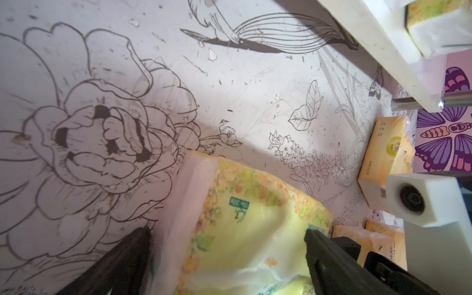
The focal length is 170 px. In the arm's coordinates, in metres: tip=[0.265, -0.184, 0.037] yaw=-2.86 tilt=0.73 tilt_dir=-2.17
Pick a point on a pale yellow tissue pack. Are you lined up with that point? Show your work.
Pale yellow tissue pack: at (390, 151)
Where the gripper would land if lowered straight down: (207, 219)
Gap right in the picture ~ 0.288 m
Gap up in the picture ~ 0.036 m
Picture right, in the arm's axes = (cos(yaw), sin(yaw)) = (cos(-2.86), sin(-2.86)) = (-0.961, -0.278)
Picture up, in the arm's axes = (-sin(yaw), cos(yaw)) = (0.278, -0.961)
Move = gap right * picture right + gap up * picture up = 0.288 * (-0.961, -0.278) + 0.036 * (0.278, -0.961) = (-0.267, -0.115) m
Target = tip + move = (0.265, -0.184) + (-0.267, -0.115) = (-0.002, -0.299) m
Distance to move = sqrt((-0.267)**2 + (-0.115)**2) = 0.291 m
Lined up (within 0.02 m)? 0.291 >= 0.02, so no
